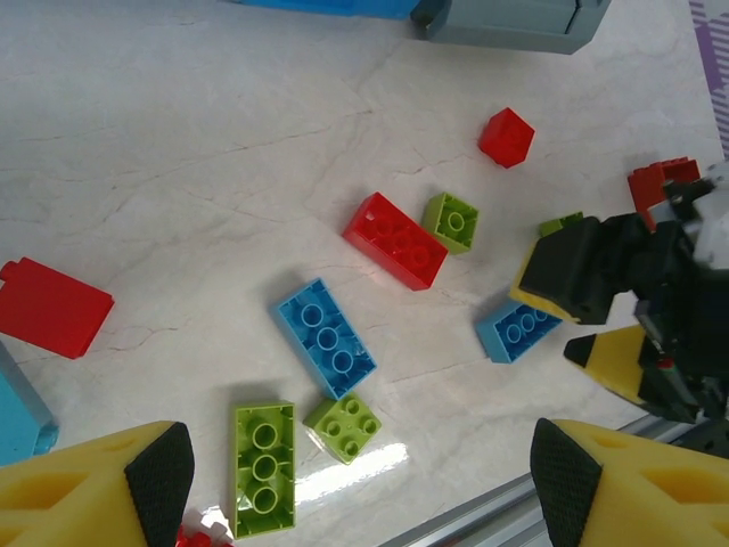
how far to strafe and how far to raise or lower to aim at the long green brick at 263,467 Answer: left 5.0 cm; down 12.3 cm
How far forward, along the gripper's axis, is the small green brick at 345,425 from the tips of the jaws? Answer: 12.4 cm
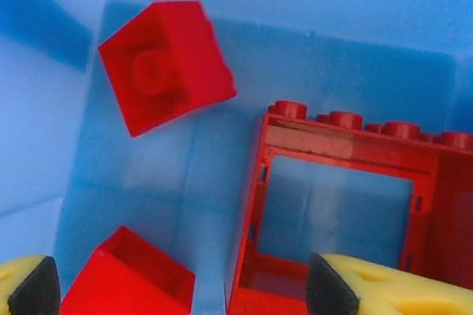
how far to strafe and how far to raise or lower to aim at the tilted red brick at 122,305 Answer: left 1.6 cm; down 2.5 cm
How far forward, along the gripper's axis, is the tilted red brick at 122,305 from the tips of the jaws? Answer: 1.4 cm
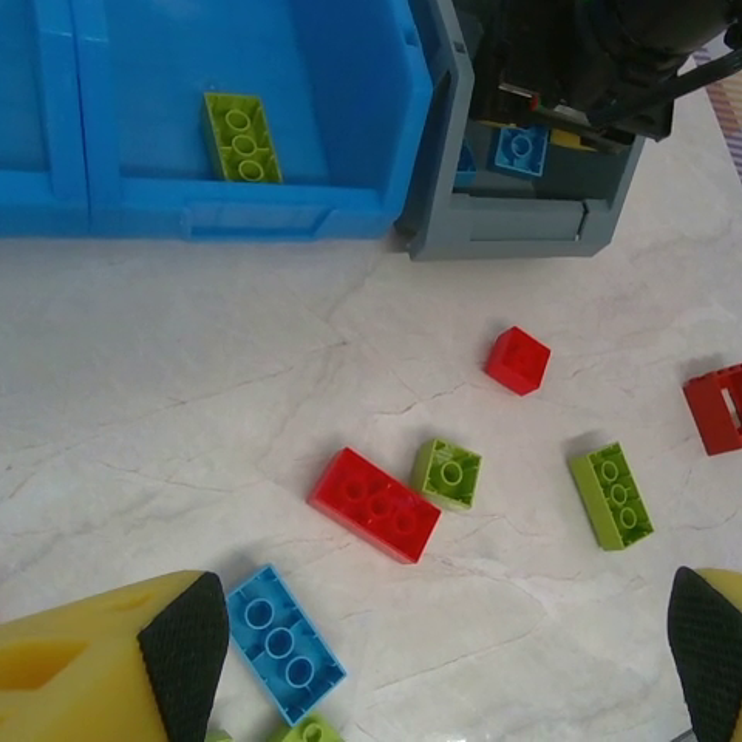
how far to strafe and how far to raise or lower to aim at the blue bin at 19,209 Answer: left 17.5 cm; up 2.4 cm
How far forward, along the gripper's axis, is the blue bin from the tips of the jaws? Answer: 18.5 cm
